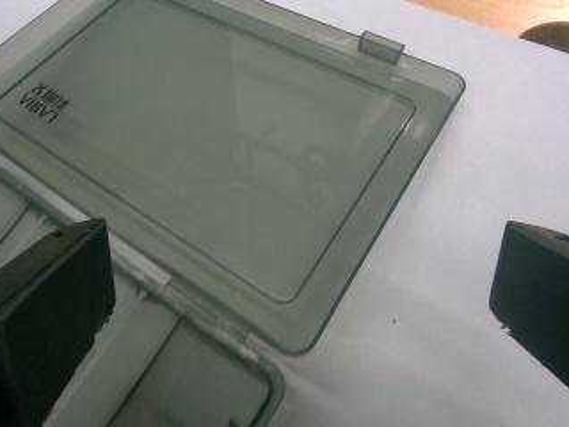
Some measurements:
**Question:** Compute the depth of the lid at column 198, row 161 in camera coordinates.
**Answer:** Around 18.0 centimetres

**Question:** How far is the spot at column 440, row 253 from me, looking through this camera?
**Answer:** Around 15.6 centimetres

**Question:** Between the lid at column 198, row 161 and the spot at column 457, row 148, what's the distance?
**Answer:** Around 11.5 centimetres

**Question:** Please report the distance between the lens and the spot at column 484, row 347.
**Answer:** Around 14.3 centimetres

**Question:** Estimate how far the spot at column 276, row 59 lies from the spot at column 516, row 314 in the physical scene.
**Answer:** Around 15.6 centimetres

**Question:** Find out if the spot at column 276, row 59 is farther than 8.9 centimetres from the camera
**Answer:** Yes

